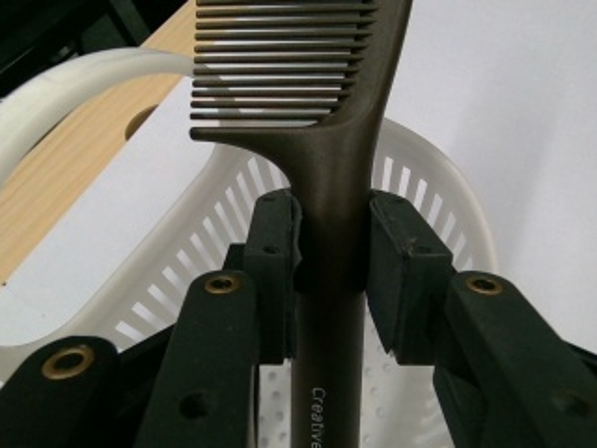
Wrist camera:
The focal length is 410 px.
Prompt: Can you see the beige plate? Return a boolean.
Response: false

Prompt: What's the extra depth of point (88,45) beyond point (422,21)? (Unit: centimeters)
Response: 125.0 cm

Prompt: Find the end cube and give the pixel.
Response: I'd need a view that shows the end cube, and this one doesn't.

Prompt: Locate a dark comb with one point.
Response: (331,150)

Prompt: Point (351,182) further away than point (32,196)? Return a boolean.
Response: false

